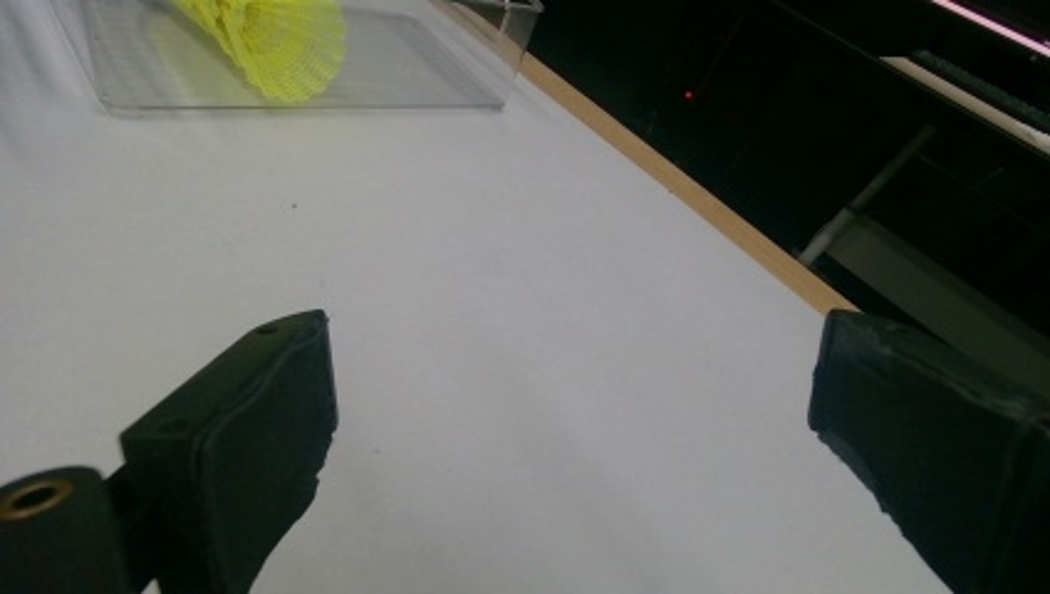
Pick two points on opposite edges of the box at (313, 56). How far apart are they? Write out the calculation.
Physical size ≈ 24.9 cm
Edges: (78, 56), (521, 56)
Apparent size = 521 − 78 = 443 px
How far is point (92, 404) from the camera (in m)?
0.162
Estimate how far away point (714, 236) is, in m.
0.392
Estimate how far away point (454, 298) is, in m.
0.249
